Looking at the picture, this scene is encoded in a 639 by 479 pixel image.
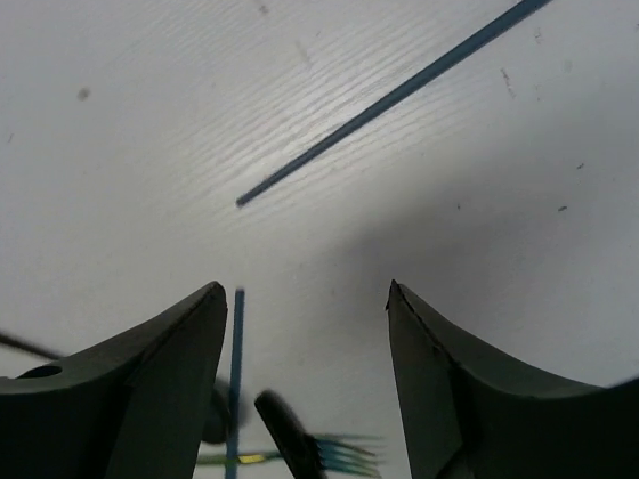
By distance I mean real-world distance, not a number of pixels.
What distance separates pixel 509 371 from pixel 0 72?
30.3 centimetres

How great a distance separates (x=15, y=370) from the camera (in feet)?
0.963

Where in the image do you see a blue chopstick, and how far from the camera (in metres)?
(234, 398), 0.271 metres

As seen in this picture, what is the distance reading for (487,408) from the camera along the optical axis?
0.061 meters

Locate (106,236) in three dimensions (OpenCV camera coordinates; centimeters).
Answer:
(-12.6, -0.2, 26.4)

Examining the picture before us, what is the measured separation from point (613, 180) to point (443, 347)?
17.9 centimetres

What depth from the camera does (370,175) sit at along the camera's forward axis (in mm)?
233

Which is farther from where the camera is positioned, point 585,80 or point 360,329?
point 360,329

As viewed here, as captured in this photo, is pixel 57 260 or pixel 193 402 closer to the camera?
pixel 193 402

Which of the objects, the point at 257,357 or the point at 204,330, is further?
the point at 257,357

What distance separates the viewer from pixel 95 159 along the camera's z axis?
0.841ft

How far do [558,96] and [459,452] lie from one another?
0.197 meters

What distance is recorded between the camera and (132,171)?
254 mm

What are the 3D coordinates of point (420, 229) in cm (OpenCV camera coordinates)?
(5.3, -0.5, 23.5)

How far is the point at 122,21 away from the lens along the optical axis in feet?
0.784

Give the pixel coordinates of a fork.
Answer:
[342, 453]

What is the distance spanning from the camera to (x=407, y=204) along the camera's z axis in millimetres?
233

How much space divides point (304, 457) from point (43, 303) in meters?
0.188

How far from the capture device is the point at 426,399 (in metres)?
0.096
